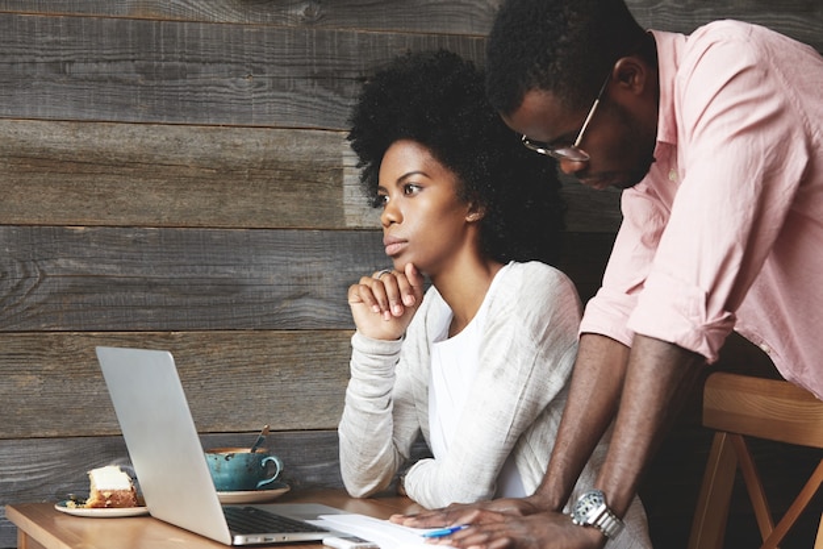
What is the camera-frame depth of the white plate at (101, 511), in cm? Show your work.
Opposite edges: (54, 508), (149, 514)
True size across the view ~ 14.3 cm
Apparent size = sqrt((149 - 54)**2 + (514 - 508)**2) = 95 px
Focal length ~ 1780 px
Depth = focal length * true size / apparent size = 1780 * 14.3 / 95 = 267.9 cm
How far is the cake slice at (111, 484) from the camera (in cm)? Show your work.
Opposite edges: (85, 502), (138, 502)
True size across the view ~ 8.0 cm
Apparent size = 138 - 85 = 53 px
Depth = focal length * true size / apparent size = 1780 * 8.0 / 53 = 268.7 cm
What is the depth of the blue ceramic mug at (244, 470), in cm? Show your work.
Opposite edges: (208, 469), (283, 466)
True size across the view ~ 11.9 cm
Apparent size = sqrt((283 - 208)**2 + (469 - 466)**2) = 75 px
Depth = focal length * true size / apparent size = 1780 * 11.9 / 75 = 282.4 cm
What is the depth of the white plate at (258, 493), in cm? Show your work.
Opposite edges: (219, 500), (290, 490)
True size across the view ~ 11.4 cm
Apparent size = sqrt((290 - 219)**2 + (500 - 490)**2) = 72 px
Depth = focal length * true size / apparent size = 1780 * 11.4 / 72 = 281.8 cm
